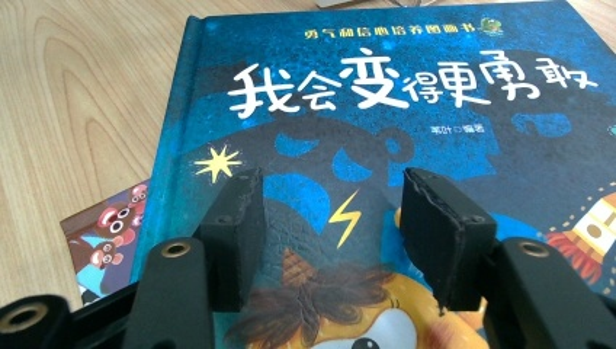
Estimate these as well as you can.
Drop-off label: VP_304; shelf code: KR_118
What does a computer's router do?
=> A router directs data between a local network and other networks, such as the internet.
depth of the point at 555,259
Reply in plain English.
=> That's 6.0 centimeters.
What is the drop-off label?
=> The drop-off label is VP_304.
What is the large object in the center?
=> A blue illustrated hardcover book
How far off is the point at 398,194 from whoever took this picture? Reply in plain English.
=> The depth is 11.5 centimeters.
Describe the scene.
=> A blue hardcover book with white Chinese title text and cartoon illustrations lies on a light wood-grain surface. Another item with cartoon animals on it peeks out from beneath its left side. Two black gripper fingers reach in from the bottom of the view.
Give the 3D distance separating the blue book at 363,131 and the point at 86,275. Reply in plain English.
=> It's about 11.5 centimeters.
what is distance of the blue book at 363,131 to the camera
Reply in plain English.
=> 13.1 centimeters, roughly.
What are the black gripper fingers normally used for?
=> Grasping and holding objects
